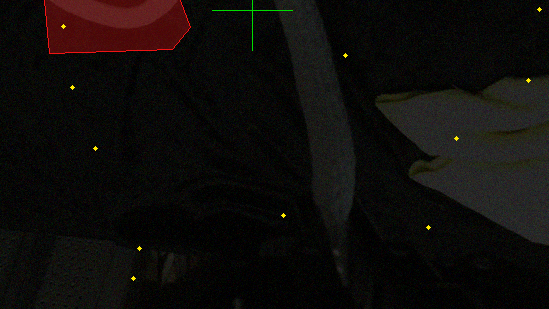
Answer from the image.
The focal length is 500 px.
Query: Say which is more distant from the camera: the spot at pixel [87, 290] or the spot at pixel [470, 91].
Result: The spot at pixel [87, 290], it's more distant.
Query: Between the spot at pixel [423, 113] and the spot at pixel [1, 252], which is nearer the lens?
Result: Looks like the spot at pixel [423, 113].
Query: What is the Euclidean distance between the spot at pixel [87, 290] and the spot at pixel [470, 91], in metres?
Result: They're about 0.986 metres apart.
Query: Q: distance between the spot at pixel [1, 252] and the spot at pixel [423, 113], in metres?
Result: roughly 1.074 metres
